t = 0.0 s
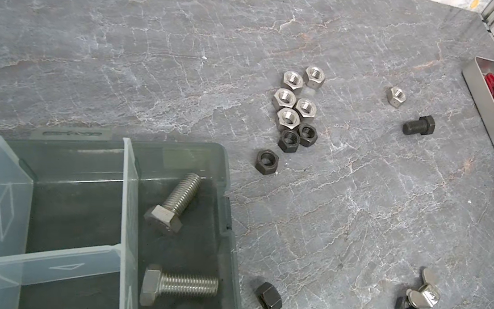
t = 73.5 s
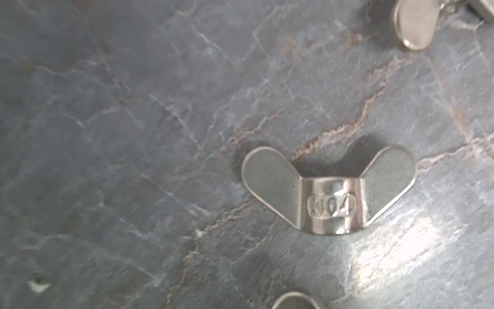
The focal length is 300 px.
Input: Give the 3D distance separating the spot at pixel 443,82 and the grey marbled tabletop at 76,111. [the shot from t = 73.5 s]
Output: 121 mm.
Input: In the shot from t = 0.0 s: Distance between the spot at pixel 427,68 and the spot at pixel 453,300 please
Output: 343 mm.
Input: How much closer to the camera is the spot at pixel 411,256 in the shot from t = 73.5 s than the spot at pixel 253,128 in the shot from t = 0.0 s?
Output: 232 mm.
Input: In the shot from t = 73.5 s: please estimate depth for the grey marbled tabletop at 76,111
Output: 111 mm.
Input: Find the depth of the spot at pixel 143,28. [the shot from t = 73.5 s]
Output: 109 mm.
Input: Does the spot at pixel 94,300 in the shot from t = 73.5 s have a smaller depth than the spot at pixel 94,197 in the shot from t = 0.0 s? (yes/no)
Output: Yes.
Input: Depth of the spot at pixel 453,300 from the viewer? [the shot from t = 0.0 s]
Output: 265 mm.
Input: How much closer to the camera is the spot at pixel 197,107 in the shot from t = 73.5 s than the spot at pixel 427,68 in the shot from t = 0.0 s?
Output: 341 mm.
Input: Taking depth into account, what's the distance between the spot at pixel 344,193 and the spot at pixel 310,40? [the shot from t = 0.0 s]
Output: 213 mm.
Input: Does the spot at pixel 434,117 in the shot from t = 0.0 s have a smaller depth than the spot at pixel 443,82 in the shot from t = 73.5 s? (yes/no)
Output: No.
